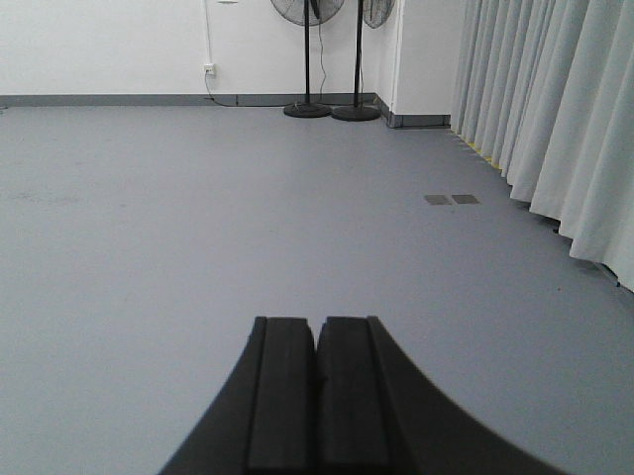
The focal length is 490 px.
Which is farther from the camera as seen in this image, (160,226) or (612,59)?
(160,226)

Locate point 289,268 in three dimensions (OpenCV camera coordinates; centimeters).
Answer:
(-9.9, 17.6, 181.3)

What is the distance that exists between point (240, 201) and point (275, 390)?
227.8 centimetres

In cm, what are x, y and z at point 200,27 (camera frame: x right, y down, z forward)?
(-88.3, -148.5, 376.3)

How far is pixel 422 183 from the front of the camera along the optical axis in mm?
2547

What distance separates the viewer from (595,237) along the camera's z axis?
1.727 meters

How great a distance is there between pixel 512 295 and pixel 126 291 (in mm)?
1310

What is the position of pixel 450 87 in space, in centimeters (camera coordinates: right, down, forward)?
(90.8, -91.1, 334.3)

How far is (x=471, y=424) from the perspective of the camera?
85 mm

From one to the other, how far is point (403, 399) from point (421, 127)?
3508 millimetres

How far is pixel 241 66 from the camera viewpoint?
3910 millimetres

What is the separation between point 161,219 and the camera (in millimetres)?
2179

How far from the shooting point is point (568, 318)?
1.541 meters

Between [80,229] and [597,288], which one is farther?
[80,229]

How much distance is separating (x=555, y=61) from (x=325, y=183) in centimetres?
116.1

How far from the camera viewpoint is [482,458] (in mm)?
78

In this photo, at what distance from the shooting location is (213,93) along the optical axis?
3.995 meters

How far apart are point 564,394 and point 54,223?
6.651 ft

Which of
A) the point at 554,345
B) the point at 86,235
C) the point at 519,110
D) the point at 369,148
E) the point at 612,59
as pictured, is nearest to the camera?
the point at 554,345

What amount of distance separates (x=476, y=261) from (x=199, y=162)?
168.5 centimetres

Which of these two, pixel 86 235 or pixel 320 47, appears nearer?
pixel 86 235

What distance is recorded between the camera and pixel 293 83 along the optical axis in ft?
13.041

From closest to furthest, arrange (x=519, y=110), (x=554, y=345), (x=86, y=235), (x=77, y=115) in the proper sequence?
1. (x=554, y=345)
2. (x=86, y=235)
3. (x=519, y=110)
4. (x=77, y=115)
